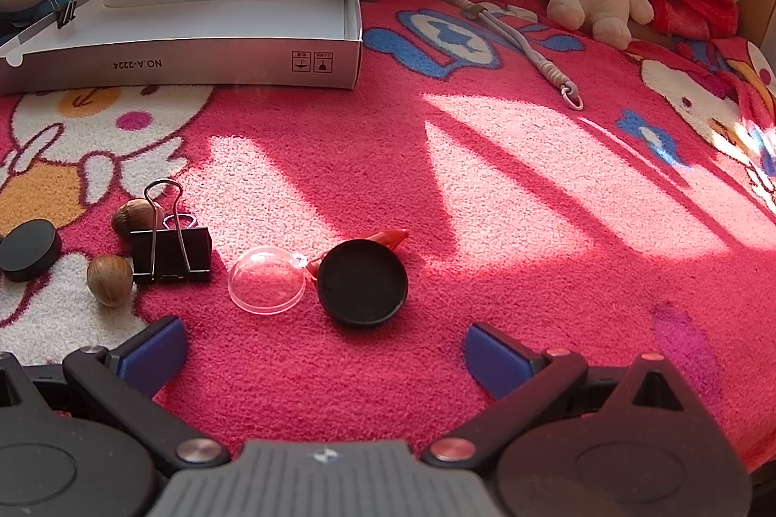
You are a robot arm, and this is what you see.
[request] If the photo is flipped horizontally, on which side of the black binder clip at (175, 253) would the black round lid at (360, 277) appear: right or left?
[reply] left
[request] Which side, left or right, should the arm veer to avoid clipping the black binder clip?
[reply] right
